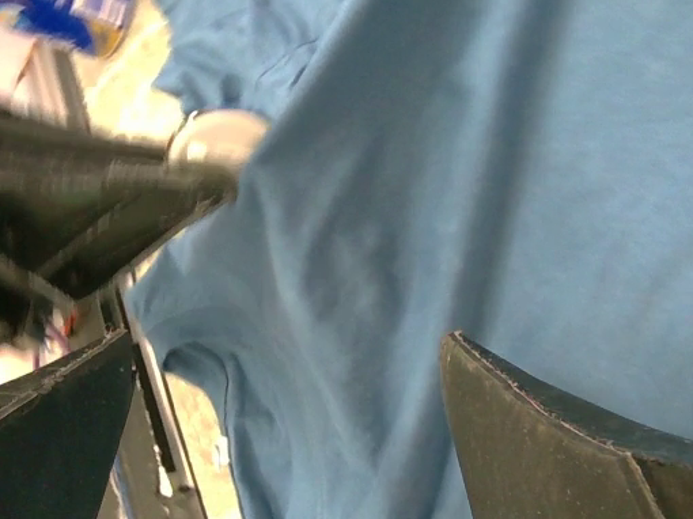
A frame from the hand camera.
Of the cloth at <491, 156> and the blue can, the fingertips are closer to the cloth.
